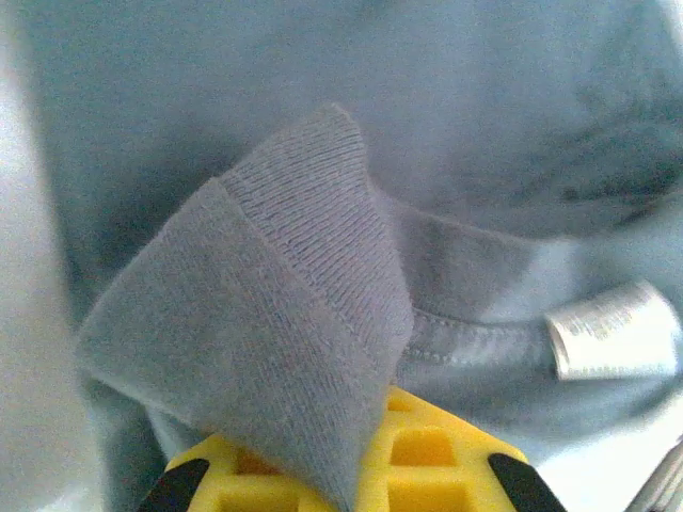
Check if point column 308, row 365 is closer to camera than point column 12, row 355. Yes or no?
Yes
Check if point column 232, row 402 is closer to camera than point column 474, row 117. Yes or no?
Yes
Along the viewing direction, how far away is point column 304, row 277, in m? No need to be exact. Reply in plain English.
The range from the camera to point column 304, row 277 is 0.07 metres.
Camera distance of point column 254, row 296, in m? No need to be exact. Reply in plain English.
Point column 254, row 296 lies at roughly 0.06 metres from the camera.
